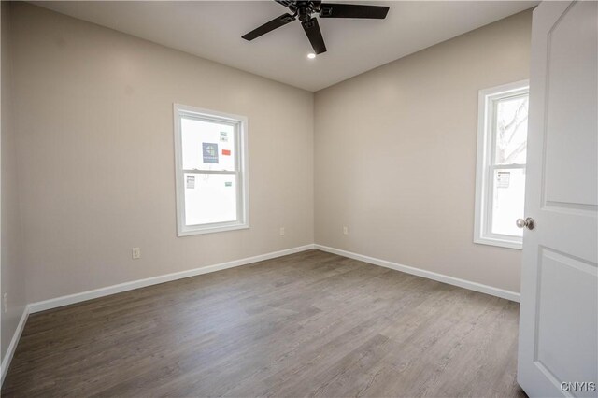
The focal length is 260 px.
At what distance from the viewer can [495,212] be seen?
2895mm

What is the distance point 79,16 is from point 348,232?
4192mm

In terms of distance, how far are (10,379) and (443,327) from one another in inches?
120

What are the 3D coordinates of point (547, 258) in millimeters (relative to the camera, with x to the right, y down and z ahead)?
(1291, 309, 1363)

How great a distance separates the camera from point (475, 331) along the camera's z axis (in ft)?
7.08

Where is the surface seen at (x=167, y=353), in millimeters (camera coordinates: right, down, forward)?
(-940, 1108, 1877)

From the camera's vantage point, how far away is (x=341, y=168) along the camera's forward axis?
174 inches

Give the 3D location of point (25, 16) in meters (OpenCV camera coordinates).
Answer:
(-2.50, -1.67, 2.40)

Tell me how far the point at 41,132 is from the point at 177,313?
215 centimetres

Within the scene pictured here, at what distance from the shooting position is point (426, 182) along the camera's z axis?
333 cm

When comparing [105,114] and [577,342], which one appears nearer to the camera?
[577,342]

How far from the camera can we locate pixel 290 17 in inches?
86.4

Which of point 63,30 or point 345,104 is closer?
point 63,30

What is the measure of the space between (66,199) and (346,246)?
3664 millimetres

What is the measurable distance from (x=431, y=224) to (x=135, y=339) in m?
3.30

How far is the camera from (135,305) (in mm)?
2623

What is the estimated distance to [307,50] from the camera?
129 inches

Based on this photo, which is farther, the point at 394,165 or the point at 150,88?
the point at 394,165

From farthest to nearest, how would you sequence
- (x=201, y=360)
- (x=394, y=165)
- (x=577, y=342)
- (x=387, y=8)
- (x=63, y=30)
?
(x=394, y=165)
(x=63, y=30)
(x=387, y=8)
(x=201, y=360)
(x=577, y=342)

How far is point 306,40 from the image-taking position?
3020mm

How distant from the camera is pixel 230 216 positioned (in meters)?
3.98

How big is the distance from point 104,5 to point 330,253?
421 centimetres

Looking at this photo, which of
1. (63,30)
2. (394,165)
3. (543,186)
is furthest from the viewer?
(394,165)
